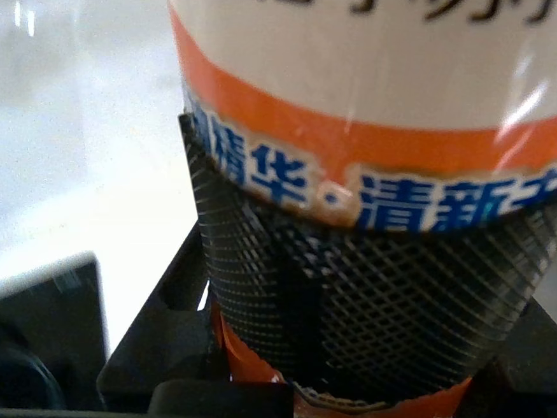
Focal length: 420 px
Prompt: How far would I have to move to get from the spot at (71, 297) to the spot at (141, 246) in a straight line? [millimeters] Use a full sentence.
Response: A straight line from the spot at (71, 297) to the spot at (141, 246) would be 103 millimeters long.

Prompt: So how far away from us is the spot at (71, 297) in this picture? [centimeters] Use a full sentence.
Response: The distance from the camera to the spot at (71, 297) is 52.6 centimeters.

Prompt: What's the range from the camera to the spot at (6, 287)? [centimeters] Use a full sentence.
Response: The distance between the lens and the spot at (6, 287) is 55.0 centimeters.

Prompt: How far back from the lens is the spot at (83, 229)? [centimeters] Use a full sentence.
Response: The spot at (83, 229) lies at roughly 57.8 centimeters from the camera.

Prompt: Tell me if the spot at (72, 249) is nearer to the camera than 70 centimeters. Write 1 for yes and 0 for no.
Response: 1

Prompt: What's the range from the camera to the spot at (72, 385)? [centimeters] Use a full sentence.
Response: The camera is separated from the spot at (72, 385) by 46.9 centimeters.

